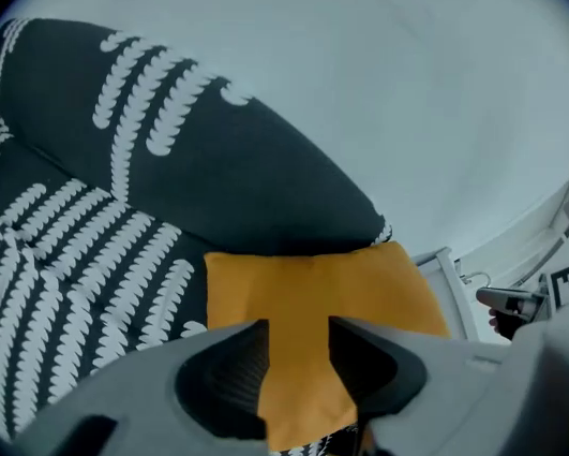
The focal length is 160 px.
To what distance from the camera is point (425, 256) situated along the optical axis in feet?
1.967

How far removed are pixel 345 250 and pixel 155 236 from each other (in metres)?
0.451

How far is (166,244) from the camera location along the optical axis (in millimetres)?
304

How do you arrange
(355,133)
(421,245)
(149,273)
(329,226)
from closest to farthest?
(149,273) < (355,133) < (329,226) < (421,245)

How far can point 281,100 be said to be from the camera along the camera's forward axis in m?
0.257

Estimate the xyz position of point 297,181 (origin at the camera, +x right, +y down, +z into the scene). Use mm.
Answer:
(24, -87, 300)

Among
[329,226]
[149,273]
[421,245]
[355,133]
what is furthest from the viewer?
[421,245]

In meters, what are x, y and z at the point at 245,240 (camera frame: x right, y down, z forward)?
(-0.089, 0.029, 0.368)

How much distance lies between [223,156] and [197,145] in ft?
0.151

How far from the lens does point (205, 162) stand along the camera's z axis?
25.5 cm

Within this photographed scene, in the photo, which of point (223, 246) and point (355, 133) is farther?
point (223, 246)

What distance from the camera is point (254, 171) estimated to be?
27.7 cm

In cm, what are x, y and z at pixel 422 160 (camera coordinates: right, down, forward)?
(32.9, -17.2, 30.6)

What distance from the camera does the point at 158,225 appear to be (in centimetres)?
31.0

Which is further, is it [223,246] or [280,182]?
[223,246]

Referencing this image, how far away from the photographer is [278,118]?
0.261m

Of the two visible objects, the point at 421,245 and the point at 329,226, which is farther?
the point at 421,245

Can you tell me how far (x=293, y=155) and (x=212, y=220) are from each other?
20.6 centimetres

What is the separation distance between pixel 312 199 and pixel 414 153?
270mm

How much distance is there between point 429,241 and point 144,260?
35.75 inches

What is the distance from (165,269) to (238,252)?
16.8 centimetres

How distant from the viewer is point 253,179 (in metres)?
0.285

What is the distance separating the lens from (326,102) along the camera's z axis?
25.4 centimetres
